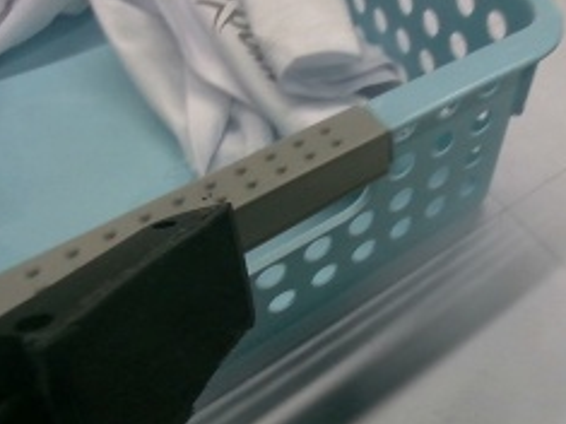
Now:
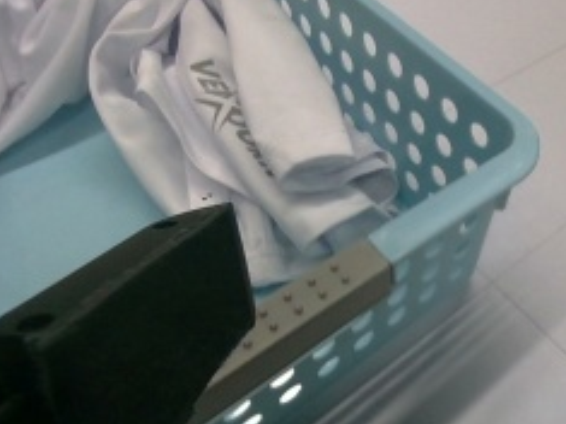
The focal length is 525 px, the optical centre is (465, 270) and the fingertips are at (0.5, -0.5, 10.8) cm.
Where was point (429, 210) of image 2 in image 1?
[438, 80]
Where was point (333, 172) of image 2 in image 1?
[339, 81]
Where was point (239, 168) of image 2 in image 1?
[240, 73]
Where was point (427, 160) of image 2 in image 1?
[440, 65]
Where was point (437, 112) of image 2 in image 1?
[452, 5]
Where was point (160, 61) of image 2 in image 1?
out of view
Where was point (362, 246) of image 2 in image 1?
[357, 110]
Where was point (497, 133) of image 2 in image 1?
[516, 19]
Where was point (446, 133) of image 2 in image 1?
[461, 30]
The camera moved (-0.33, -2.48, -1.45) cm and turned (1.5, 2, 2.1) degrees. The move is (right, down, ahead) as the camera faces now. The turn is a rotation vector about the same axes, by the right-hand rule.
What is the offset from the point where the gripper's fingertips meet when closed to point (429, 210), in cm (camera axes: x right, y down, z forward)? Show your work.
Match in image 1: (438, 80)
Lens distortion: small
Without the rotation = (438, 80) rotated by (-1.5, -2, -2.1) degrees = (413, 96)
Disparity in y = 96 - 210 = -114 px
Pixels from centre = 96 - 270 = -174 px
Depth = (focal length × move down - pixels from centre × move ahead) / disparity = (525 × (-2.48) - (-174) × (-1.45)) / (-114) = (-1302 - 252.3) / (-114) = -1554.3 / (-114) = 13.6 cm
Right of the camera = (x - centre x) × depth / focal length = (429 - 465) × 13.6 / 525 = -0.9 cm
Down from the camera = (y - centre y) × depth / focal length = (210 - 270) × 13.6 / 525 = -1.6 cm
Offset = (right, down, depth) - fingertips = (-0.9, -1.6, 13.6) - (0.5, -0.5, 10.8) = (-1.4, -1.1, 2.8) cm
Between the fingers? no
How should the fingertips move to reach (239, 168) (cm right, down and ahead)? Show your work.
Match in image 1: (240, 73)
Lens distortion: small
Without the rotation = (240, 73) rotated by (-1.5, -2, -2.1) degrees = (213, 94)
Disparity in y = 94 - 168 = -74 px
Pixels from centre = 94 - 270 = -176 px
Depth = (focal length × move down - pixels from centre × move ahead) / disparity = (525 × (-2.48) - (-176) × (-1.45)) / (-74) = (-1302 - 255.2) / (-74) = -1557.2 / (-74) = 21.0 cm
Right of the camera = (x - centre x) × depth / focal length = (239 - 465) × 21.0 / 525 = -9.0 cm
Down from the camera = (y - centre y) × depth / focal length = (168 - 270) × 21.0 / 525 = -4.1 cm
Offset = (right, down, depth) - fingertips = (-9.0, -4.1, 21.0) - (0.5, -0.5, 10.8) = (-9.5, -3.6, 10.2) cm
Between the fingers? no
